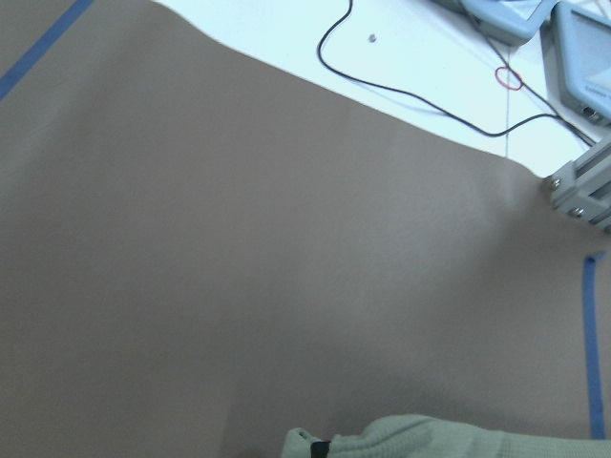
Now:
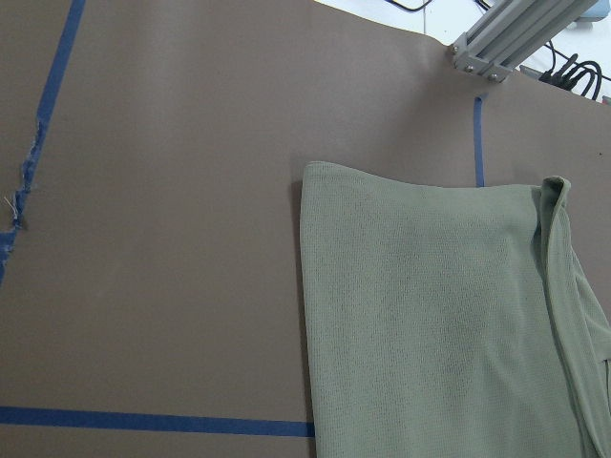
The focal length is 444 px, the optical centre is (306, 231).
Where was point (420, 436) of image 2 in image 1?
out of view
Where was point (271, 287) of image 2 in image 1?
out of view
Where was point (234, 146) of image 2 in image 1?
[177, 290]
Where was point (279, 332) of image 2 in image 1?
out of view
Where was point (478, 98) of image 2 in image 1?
[591, 259]
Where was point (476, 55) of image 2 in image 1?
[590, 195]
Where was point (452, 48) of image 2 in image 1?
[551, 181]
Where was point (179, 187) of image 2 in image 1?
[54, 351]
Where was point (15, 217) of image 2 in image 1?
out of view
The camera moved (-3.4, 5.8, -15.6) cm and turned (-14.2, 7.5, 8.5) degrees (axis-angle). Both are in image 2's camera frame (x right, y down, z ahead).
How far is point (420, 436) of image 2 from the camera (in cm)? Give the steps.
Match in image 1: out of view, so can't triangulate
Depth: about 35.4 cm
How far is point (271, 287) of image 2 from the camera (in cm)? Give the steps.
Match in image 1: out of view, so can't triangulate
Depth: about 35.0 cm
